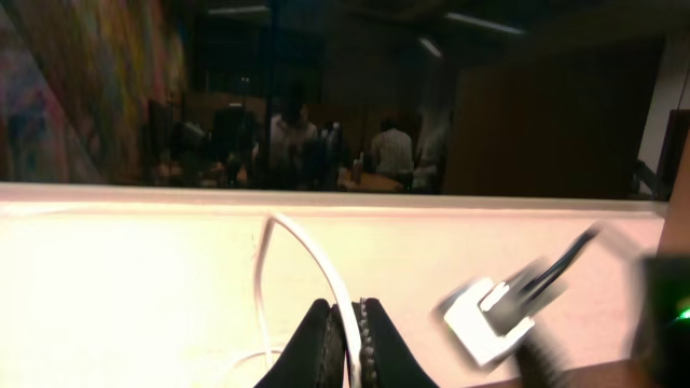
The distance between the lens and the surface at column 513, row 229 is 25 inches.
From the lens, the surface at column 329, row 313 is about 3 inches away.
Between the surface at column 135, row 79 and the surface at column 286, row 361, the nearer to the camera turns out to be the surface at column 286, row 361.
